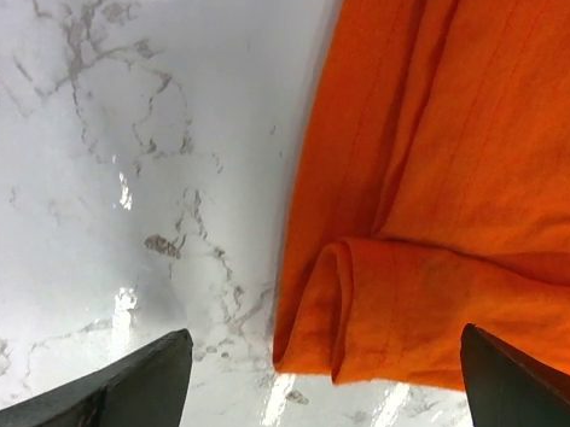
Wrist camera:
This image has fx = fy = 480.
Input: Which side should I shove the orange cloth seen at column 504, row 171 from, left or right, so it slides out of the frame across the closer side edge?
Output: left
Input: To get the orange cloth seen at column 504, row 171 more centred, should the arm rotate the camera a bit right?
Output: yes
